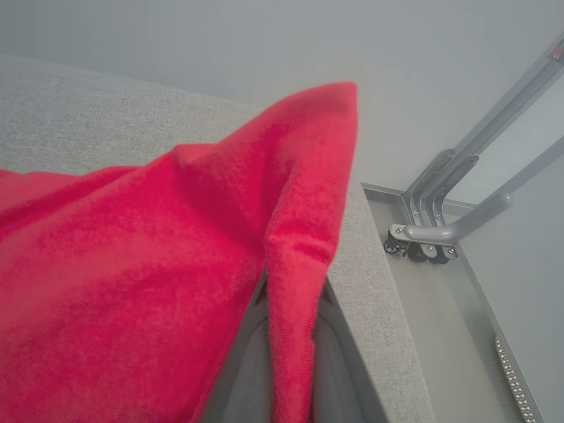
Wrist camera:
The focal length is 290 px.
what is distance of the point at (78, 107) to the camera
It's roughly 249 millimetres from the lens.
How far from the camera would you say the point at (57, 130) is?
223 millimetres or so.
Work out how far the point at (97, 115) is from the camera's viewpoint.
I'd say 248 millimetres.
Guess how far the point at (21, 162) is from the lens.
Somewhere near 195 millimetres.
Can you tell if the point at (110, 138) is more than 100 millimetres away from the camera?
yes
please estimate depth for the point at (16, 120)
I'd say 218 millimetres.
